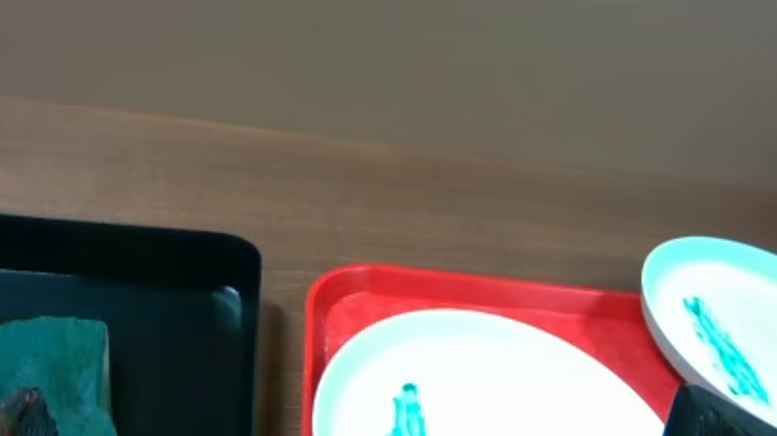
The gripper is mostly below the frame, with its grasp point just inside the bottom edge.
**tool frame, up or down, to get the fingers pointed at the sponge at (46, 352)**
down

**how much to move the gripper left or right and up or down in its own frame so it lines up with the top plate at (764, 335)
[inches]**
11.0 right / 7.7 down

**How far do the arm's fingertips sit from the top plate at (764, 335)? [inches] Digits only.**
17.1

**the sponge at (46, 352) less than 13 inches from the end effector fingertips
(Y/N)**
Y.

